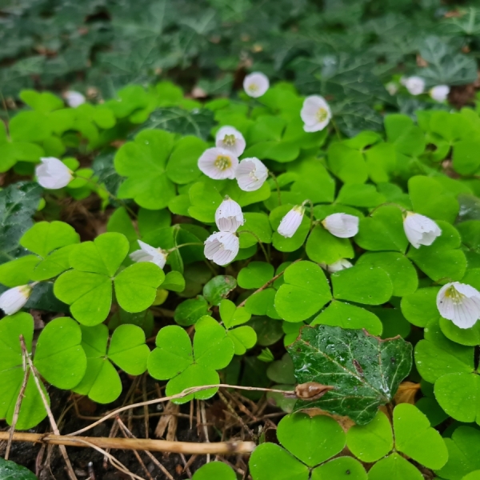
the ivy leaf with pale veins at [350, 370] - width: 0.043 m
width across the trifoliate clover-like leaf at [104, 278]: 0.046 m
lens-to-flower stem at [110, 195] distance: 0.254 m
length estimate for the thin plant stem at [18, 406]: 0.047 m
